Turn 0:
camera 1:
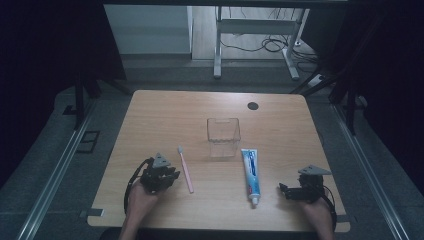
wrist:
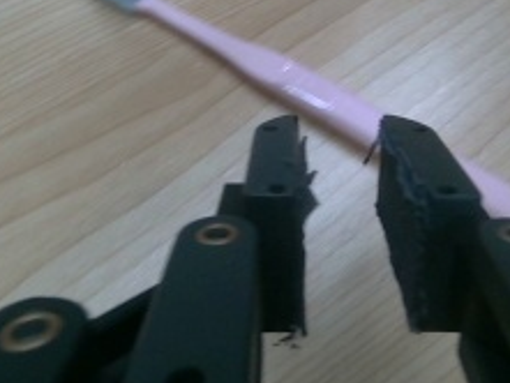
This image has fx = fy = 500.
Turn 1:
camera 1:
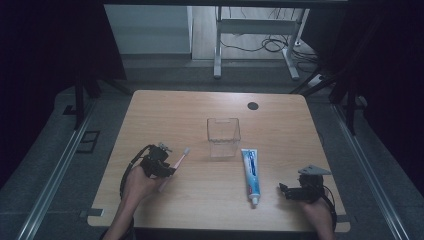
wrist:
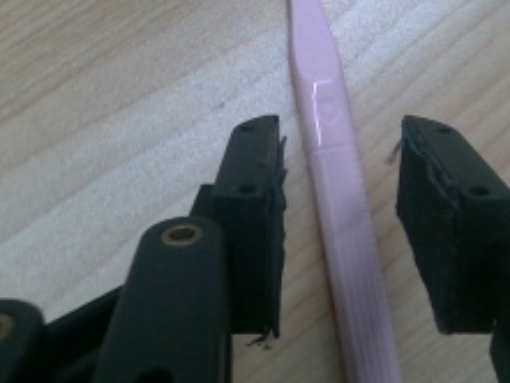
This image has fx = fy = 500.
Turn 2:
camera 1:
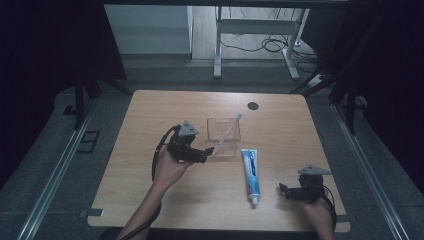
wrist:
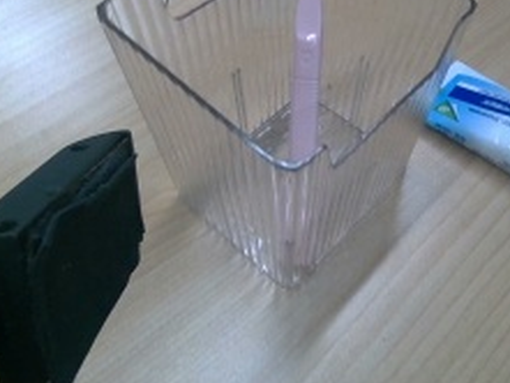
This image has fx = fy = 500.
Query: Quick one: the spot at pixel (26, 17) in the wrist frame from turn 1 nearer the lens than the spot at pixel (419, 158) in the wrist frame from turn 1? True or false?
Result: False.
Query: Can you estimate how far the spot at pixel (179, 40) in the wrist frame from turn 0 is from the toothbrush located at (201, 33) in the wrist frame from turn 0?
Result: 0.8 centimetres.
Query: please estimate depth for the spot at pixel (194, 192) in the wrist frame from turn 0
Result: 14.8 centimetres.
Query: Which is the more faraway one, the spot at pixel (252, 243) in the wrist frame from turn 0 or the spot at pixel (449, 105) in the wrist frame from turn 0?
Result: The spot at pixel (449, 105) in the wrist frame from turn 0.
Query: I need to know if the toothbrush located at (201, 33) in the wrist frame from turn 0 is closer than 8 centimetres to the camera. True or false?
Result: False.
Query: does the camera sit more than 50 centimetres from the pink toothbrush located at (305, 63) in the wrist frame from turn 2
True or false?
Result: False.
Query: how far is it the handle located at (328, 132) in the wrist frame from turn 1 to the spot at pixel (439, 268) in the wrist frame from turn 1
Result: 5.6 centimetres.
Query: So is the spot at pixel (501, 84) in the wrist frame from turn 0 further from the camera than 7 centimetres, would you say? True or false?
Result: True.
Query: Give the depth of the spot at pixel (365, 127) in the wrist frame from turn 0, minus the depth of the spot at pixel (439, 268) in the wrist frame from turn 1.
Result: 7.1 centimetres.
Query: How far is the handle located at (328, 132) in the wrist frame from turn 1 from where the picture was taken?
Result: 13.0 centimetres.
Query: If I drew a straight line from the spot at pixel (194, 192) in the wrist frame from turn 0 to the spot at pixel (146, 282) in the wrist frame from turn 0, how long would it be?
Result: 2.8 centimetres.
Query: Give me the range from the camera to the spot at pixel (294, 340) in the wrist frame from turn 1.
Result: 12.7 centimetres.
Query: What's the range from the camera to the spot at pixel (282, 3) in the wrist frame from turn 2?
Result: 23.3 centimetres.
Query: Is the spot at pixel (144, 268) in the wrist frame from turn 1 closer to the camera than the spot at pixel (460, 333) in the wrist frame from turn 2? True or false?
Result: True.
